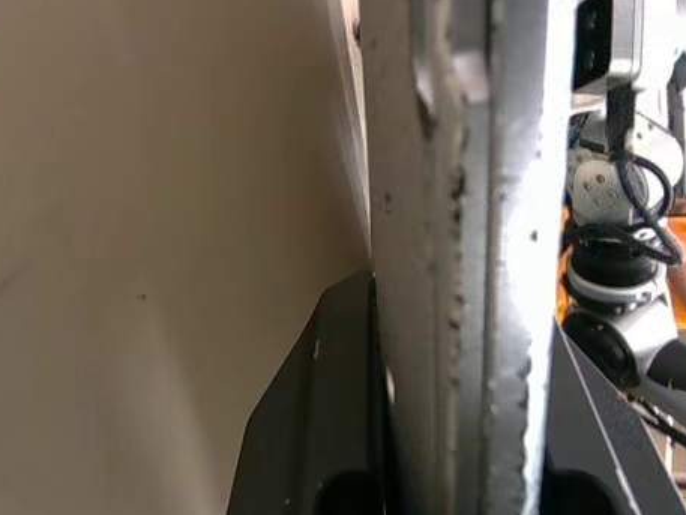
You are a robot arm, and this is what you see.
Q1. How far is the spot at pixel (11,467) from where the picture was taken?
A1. In this image, the depth of the spot at pixel (11,467) is roughly 2.9 inches.

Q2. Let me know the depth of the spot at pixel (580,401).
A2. Relative to the camera, the spot at pixel (580,401) sits at a depth of 2.7 inches.

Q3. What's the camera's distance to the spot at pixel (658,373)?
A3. Relative to the camera, the spot at pixel (658,373) sits at a depth of 15.7 inches.

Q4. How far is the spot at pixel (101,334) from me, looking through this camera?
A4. Measured from the camera, the spot at pixel (101,334) is 3.4 inches away.

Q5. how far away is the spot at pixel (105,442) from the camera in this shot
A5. The distance from the camera to the spot at pixel (105,442) is 3.4 inches.

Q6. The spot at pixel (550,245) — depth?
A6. The camera sees the spot at pixel (550,245) at a depth of 2.2 inches.

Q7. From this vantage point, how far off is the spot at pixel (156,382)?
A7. Measured from the camera, the spot at pixel (156,382) is 3.7 inches away.

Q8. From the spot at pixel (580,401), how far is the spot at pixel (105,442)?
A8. The 3D distance between the spot at pixel (580,401) and the spot at pixel (105,442) comes to 2.5 inches.

